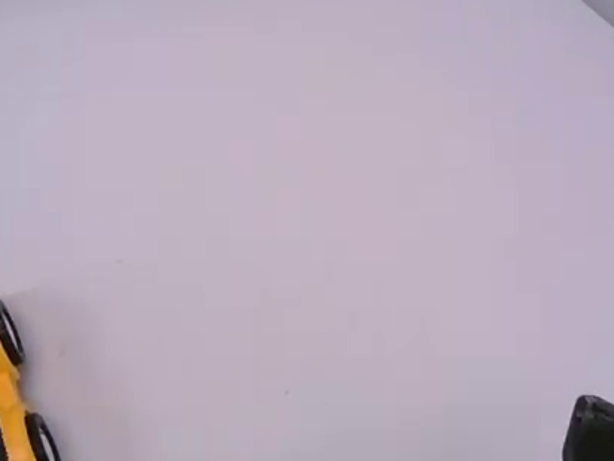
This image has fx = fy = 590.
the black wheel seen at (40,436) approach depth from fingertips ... 7 centimeters
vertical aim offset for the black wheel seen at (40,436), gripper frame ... Down by 8 centimeters
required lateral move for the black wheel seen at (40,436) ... Left
